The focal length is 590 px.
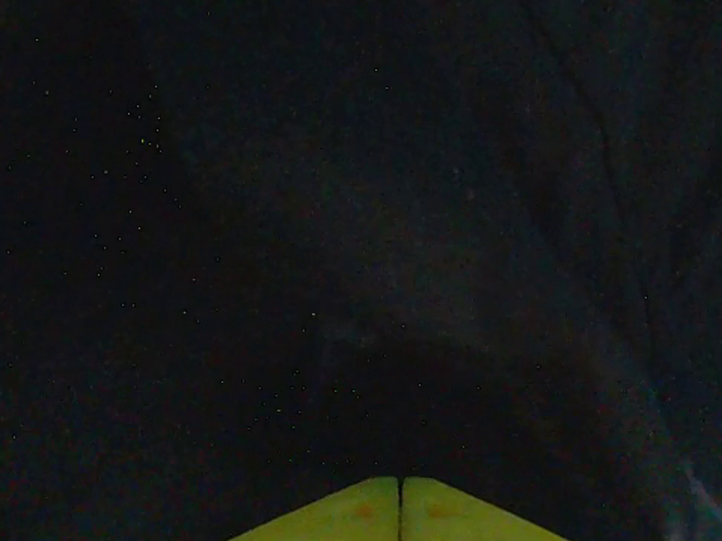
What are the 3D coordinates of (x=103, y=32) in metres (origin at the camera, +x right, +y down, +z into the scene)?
(-0.037, -0.034, 0.087)

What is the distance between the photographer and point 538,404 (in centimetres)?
13.9

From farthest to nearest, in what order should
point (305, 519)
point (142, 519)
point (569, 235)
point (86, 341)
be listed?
point (569, 235), point (142, 519), point (86, 341), point (305, 519)

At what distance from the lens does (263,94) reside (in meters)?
0.102

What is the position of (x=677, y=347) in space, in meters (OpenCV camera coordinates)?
(0.116, 0.028, 0.207)

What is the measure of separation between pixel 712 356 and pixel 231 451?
0.192 meters

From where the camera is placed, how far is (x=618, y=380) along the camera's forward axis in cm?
13.8

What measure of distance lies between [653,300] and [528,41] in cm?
10.2

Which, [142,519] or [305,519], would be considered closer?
[305,519]

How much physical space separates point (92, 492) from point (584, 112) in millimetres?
137

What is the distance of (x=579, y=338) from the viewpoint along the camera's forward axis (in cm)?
13.4

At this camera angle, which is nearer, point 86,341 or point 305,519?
point 305,519

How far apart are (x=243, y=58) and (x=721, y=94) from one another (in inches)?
5.31

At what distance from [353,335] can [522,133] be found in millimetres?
61

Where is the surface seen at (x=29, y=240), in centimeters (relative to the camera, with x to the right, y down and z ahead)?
(-5.1, -0.5, 9.3)

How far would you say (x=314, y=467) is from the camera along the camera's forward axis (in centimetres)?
14.1

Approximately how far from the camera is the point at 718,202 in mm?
171

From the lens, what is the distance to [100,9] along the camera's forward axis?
8.6cm

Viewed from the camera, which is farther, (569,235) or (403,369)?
(569,235)

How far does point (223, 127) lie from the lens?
0.101m

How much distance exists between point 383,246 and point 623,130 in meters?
0.080

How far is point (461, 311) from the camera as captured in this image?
0.125m

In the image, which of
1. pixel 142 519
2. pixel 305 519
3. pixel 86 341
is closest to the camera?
pixel 305 519
